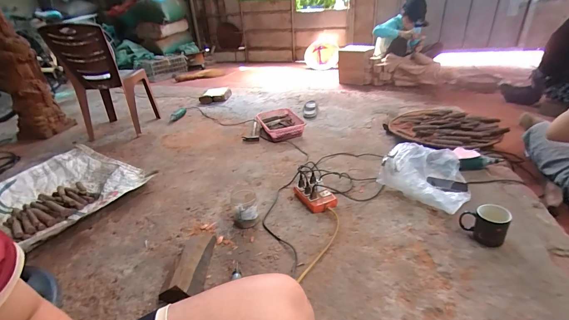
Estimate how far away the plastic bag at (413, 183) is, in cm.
109.5
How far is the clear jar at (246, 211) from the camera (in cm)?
101.8
